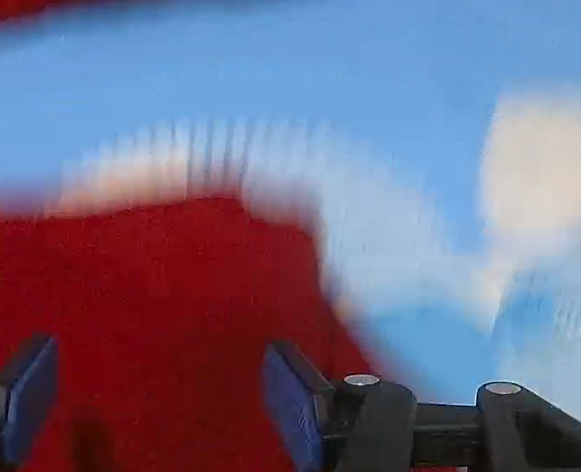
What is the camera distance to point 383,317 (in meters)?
0.308

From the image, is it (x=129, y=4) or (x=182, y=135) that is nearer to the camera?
(x=182, y=135)

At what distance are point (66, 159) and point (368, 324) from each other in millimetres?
256

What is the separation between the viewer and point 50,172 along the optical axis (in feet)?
1.394

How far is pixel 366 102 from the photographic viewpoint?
46.3 cm

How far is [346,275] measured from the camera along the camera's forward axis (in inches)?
13.08

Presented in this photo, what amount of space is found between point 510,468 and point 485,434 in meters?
0.010

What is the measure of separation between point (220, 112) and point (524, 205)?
0.231 metres

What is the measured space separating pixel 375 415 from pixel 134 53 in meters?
0.542

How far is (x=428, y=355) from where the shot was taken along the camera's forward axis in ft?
0.944

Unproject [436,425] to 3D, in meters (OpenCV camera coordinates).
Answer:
(0.023, 0.028, 0.092)

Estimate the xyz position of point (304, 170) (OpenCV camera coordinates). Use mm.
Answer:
(9, -41, 405)

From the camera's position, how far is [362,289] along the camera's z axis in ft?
1.059

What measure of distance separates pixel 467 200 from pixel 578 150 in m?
0.099

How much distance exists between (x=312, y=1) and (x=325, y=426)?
1.974 ft

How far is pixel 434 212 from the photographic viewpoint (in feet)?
1.192

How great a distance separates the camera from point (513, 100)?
0.449m

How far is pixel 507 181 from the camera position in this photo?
1.244ft

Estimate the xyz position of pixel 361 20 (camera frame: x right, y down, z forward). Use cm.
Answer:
(7.2, -20.0, 58.2)
